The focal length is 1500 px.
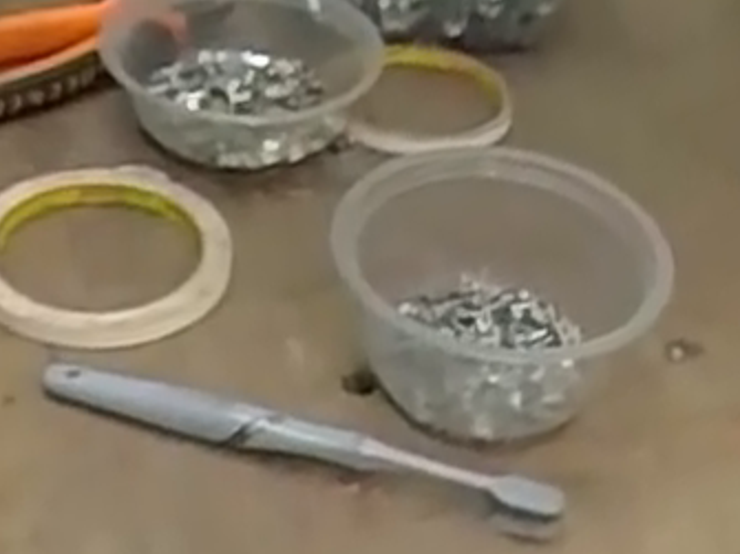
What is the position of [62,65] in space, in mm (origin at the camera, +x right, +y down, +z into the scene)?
(-127, -88, 639)

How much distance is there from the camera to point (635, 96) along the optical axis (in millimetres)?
748

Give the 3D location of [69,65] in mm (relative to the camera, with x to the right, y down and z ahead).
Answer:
(-126, -89, 645)

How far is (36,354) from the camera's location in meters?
0.539

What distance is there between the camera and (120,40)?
0.665 metres

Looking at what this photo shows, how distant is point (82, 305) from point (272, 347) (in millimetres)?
71

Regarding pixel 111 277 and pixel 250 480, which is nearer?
pixel 250 480

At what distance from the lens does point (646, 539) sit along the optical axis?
0.505m

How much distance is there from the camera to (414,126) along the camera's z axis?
65.5 cm

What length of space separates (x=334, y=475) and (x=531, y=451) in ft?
0.229

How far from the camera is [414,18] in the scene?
700mm

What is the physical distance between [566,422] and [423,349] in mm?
57

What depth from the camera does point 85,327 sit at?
1.787 feet

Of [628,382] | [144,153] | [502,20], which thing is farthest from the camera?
[502,20]

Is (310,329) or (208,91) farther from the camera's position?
(208,91)

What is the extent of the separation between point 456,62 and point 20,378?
10.70 inches

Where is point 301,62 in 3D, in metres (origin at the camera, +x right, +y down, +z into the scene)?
(-0.030, -0.095, 0.671)

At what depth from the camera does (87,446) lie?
513 mm

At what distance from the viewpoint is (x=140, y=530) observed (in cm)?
48.3

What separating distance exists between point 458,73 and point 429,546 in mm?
277

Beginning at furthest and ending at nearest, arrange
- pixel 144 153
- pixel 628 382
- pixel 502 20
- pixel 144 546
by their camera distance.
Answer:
pixel 502 20 > pixel 144 153 > pixel 628 382 > pixel 144 546

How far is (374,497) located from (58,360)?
0.398 feet

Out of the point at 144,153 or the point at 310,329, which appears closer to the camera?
the point at 310,329
